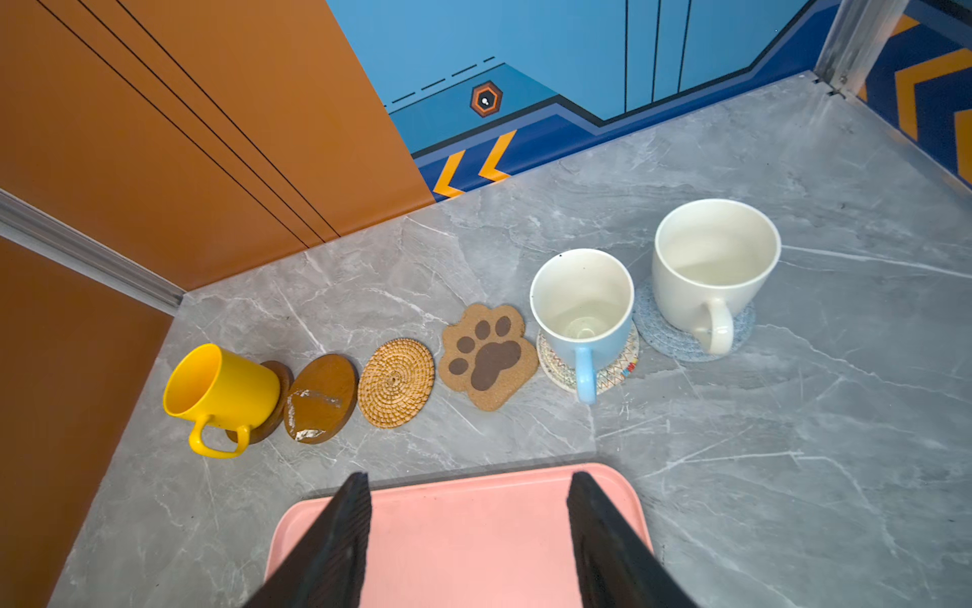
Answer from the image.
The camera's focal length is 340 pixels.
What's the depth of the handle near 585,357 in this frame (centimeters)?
Depth: 26.4 centimeters.
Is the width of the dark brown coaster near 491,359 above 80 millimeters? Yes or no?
yes
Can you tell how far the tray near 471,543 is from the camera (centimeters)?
About 31.7 centimeters from the camera.
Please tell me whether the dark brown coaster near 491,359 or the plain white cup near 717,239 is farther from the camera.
I think the dark brown coaster.
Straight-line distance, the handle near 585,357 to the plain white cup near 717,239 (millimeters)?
The distance is about 162 millimeters.
